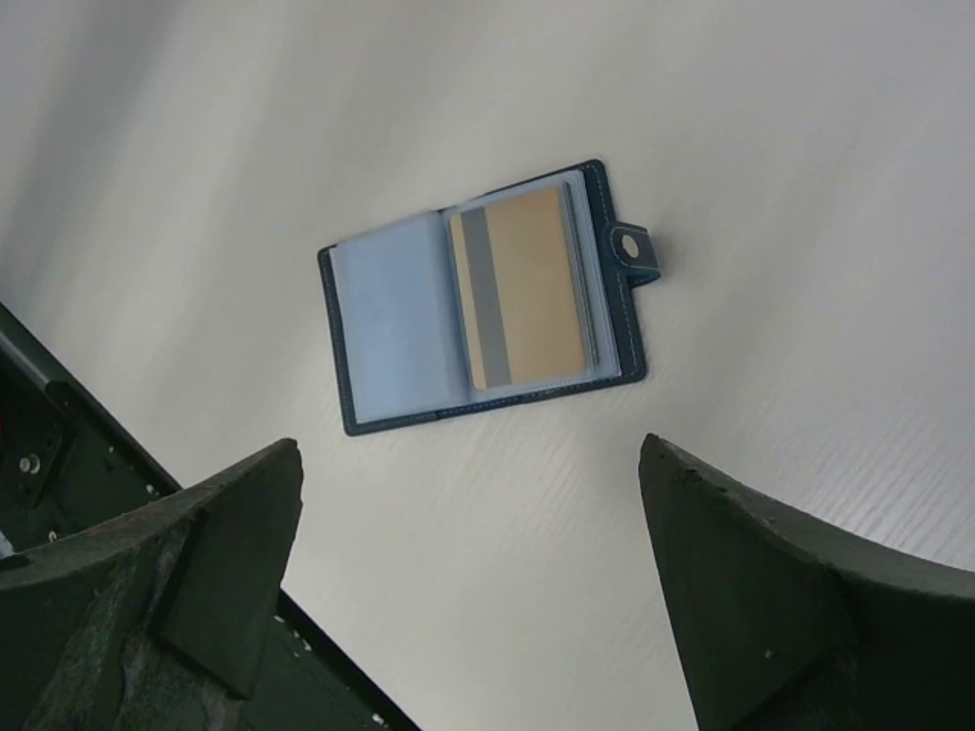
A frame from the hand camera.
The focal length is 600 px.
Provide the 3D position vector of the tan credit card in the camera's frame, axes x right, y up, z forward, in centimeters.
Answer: (1.6, 1.9, 27.4)
